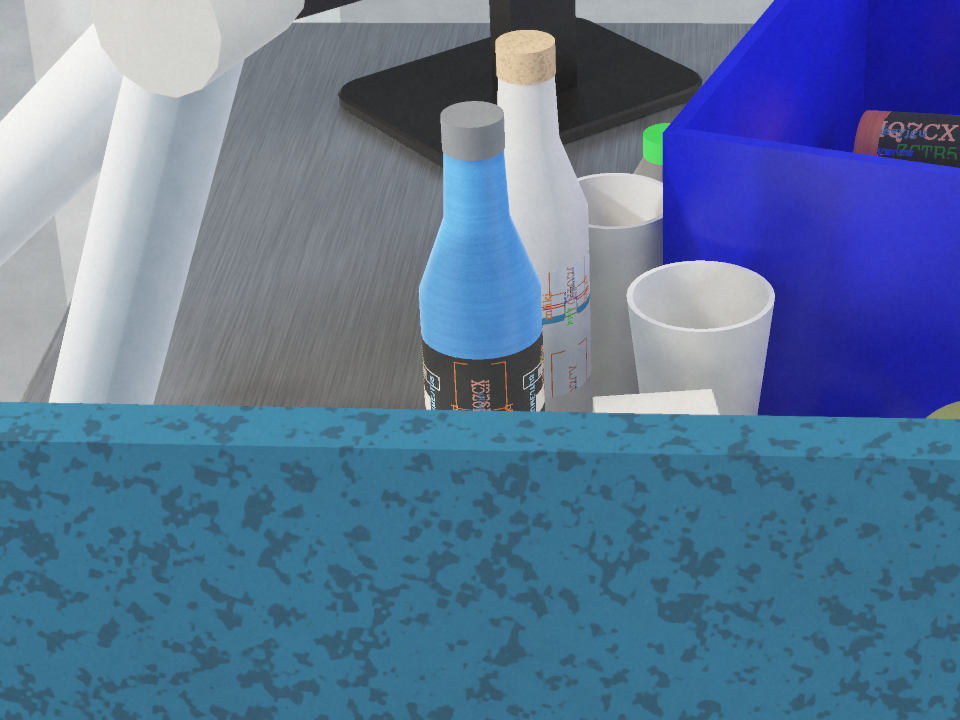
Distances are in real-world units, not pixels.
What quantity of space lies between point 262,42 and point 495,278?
294mm

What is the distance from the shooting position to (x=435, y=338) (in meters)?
1.179

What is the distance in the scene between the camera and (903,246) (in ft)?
4.048

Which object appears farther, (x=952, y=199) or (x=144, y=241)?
(x=952, y=199)

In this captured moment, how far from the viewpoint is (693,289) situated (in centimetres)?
127.6

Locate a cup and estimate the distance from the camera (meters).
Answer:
[702,351], 1.215 meters

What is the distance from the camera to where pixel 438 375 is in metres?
1.189

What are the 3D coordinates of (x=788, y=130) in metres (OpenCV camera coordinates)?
(0.185, -0.138, 1.455)

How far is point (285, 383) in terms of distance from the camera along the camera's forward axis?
4.551 ft

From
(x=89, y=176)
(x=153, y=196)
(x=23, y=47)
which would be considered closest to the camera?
(x=153, y=196)

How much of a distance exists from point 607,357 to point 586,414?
686 millimetres

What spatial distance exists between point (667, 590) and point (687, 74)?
109.6 cm

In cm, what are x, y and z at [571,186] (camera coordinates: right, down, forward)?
(4.7, -8.9, 124.3)

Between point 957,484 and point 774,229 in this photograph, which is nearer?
point 957,484

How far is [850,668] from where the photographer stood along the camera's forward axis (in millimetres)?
663

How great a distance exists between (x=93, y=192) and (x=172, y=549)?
1953 mm

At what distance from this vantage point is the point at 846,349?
127.7 centimetres

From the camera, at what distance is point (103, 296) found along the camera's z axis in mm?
949
